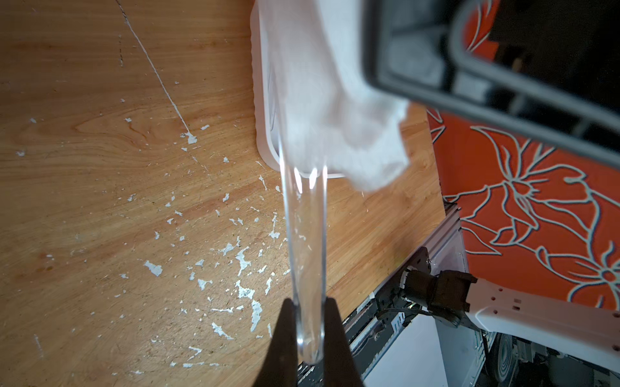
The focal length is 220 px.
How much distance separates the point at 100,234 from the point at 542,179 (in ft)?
2.62

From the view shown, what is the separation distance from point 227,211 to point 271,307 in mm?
147

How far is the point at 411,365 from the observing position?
51.2 centimetres

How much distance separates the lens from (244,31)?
29.4 cm

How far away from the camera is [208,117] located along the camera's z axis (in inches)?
10.50

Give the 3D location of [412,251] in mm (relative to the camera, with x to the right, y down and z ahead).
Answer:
(235, 143, 519)

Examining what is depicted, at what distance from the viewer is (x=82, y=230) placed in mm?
204

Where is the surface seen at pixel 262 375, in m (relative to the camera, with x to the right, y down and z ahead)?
(-0.014, 0.049, 0.060)

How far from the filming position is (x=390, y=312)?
0.46 metres

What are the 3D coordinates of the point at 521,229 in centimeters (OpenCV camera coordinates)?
(54.2, 10.3, 56.5)

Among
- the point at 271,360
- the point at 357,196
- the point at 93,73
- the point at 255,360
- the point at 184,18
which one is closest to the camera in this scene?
the point at 271,360

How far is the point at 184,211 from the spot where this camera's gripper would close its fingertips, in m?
0.22

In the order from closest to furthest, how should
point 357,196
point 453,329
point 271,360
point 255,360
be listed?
1. point 271,360
2. point 255,360
3. point 357,196
4. point 453,329

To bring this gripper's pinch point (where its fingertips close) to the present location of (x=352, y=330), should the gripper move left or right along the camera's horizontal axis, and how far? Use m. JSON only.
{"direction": "right", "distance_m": 0.072}

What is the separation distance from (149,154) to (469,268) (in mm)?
877

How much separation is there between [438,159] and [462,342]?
537mm

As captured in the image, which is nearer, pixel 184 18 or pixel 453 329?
pixel 184 18

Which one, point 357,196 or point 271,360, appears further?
point 357,196

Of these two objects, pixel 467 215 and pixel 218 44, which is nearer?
pixel 218 44

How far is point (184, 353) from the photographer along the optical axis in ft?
0.82

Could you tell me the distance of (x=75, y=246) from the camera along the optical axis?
0.20 meters

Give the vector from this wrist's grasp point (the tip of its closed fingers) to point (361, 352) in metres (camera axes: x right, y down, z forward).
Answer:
(0.092, 0.246, 0.321)

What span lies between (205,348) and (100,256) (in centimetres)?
15.1

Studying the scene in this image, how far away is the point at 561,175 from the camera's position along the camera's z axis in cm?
47.7

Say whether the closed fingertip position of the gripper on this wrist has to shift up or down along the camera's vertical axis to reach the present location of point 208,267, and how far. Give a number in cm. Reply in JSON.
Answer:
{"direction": "down", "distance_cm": 4.2}

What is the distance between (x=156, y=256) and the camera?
0.774 ft

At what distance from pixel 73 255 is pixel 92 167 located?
0.258 feet
